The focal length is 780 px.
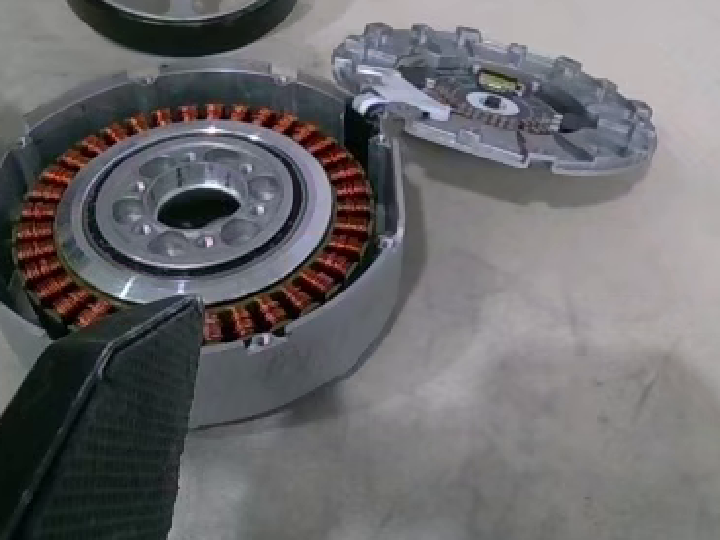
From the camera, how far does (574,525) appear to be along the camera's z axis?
144mm

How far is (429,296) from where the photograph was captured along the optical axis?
0.178 meters

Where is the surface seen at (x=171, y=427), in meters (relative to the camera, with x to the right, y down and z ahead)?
(-0.022, 0.018, 0.092)

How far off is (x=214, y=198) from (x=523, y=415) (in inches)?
3.22

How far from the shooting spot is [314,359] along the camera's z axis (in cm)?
15.2

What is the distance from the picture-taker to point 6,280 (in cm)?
15.9

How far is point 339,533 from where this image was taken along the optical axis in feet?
0.464

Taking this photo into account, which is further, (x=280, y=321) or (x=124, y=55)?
(x=124, y=55)

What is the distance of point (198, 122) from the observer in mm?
183

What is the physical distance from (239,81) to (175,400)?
0.119 m

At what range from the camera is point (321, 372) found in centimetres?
15.6

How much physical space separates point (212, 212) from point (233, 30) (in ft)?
0.262

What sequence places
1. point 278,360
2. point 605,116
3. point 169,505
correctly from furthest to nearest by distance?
point 605,116 → point 278,360 → point 169,505

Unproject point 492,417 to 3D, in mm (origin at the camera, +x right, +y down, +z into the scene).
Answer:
(27, 30, 157)

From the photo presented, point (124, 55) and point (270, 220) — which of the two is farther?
point (124, 55)

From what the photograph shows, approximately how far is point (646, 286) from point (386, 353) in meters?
0.066

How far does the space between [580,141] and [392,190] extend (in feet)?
0.181

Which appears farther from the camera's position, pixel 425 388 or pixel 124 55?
pixel 124 55

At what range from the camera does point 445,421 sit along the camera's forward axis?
0.513ft

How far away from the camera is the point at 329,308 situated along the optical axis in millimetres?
147

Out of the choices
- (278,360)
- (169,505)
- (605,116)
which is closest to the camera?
(169,505)

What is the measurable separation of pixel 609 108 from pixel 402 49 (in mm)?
58

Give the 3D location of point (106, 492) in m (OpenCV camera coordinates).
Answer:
(-0.023, 0.020, 0.072)
